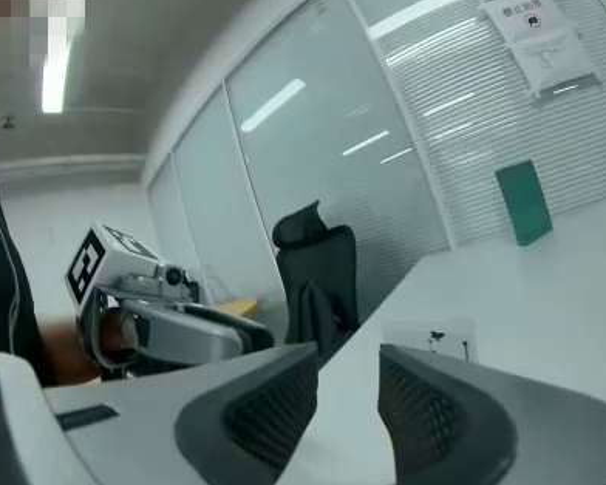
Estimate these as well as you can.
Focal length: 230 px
Check whether the distance from the camera to the spot at (561, 167) exceeds 8.5 inches. Return a boolean. -> true
What's farther from the viewpoint: the spot at (498, 153) or the spot at (370, 308)? -> spot at (370, 308)
Does the spot at (292, 220) or the spot at (149, 192) sit farther from the camera? -> spot at (149, 192)
what depth is the spot at (316, 23) at
[inches] Just the number. -> 42.6
I want to know how far the spot at (144, 142) is from the camera. [inches] Just the number. -> 118.6
What is the distance between the spot at (498, 153) and the spot at (370, 308), measured point to point (inches)? Just the number. -> 39.8
